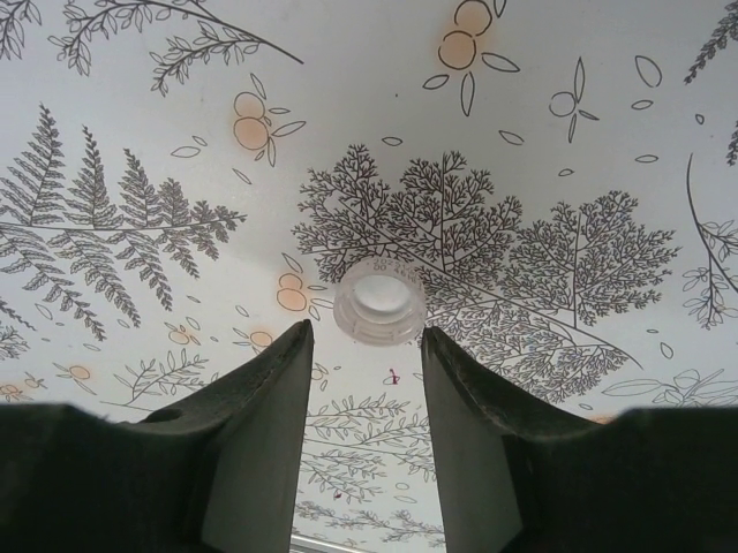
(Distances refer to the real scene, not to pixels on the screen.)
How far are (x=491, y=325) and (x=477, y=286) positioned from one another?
0.018 meters

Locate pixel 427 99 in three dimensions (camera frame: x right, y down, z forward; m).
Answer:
(0.015, -0.047, 0.122)

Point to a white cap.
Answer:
[379,302]

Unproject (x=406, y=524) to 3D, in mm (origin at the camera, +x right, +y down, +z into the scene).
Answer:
(19, 133, 239)

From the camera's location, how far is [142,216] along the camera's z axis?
150 mm

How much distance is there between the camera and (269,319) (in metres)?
0.170

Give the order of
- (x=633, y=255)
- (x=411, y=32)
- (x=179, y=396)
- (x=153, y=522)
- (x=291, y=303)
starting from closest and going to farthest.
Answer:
1. (x=153, y=522)
2. (x=411, y=32)
3. (x=633, y=255)
4. (x=291, y=303)
5. (x=179, y=396)

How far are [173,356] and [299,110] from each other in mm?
117

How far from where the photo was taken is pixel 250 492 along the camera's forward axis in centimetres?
7.3

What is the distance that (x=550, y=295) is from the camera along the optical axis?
0.501 feet

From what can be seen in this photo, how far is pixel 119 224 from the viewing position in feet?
0.501

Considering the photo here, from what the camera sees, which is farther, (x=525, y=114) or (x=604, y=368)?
(x=604, y=368)

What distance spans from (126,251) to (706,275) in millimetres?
194

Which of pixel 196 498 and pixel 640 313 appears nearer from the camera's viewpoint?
pixel 196 498

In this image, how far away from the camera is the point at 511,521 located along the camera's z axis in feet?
0.199

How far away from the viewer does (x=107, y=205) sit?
149mm

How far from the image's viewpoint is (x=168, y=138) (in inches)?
5.31

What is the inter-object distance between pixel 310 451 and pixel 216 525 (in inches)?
6.11

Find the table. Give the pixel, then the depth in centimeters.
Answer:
(554, 138), 12.5 centimeters
